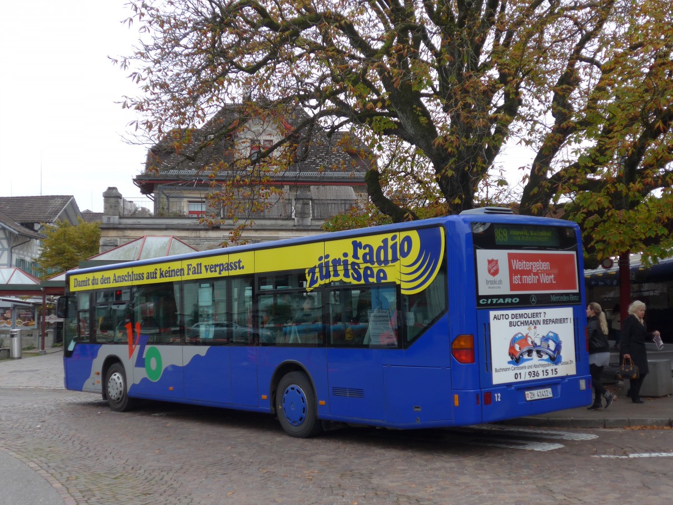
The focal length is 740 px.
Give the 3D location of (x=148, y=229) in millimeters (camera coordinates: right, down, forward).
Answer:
(-8813, -1093, 34938)

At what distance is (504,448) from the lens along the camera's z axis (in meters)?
9.41

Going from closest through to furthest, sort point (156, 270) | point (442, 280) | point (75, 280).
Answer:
point (442, 280)
point (156, 270)
point (75, 280)

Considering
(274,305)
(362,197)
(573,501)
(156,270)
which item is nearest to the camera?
(573,501)

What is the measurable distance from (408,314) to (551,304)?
1.96m

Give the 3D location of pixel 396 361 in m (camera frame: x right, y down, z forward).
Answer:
(0.75, 1.36, 9.29)

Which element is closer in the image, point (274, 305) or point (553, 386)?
point (553, 386)

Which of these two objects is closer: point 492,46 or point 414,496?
point 414,496

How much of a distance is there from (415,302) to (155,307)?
6567 millimetres

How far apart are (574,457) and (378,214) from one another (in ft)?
32.5

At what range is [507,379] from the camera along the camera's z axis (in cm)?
895

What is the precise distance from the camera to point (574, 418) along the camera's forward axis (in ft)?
36.7

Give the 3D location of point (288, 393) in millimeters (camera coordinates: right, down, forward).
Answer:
(-707, 2080, 10969)

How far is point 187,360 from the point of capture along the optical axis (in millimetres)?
13062

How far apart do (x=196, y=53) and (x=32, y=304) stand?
3339 centimetres

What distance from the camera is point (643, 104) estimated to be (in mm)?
12039

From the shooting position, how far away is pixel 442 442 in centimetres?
1008

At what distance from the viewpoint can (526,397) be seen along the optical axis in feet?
29.8

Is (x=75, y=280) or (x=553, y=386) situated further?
(x=75, y=280)

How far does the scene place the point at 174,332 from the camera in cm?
1344

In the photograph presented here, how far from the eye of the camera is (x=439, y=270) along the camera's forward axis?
883 centimetres

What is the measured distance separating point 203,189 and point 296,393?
25708mm

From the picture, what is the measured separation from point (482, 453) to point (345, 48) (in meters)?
8.79
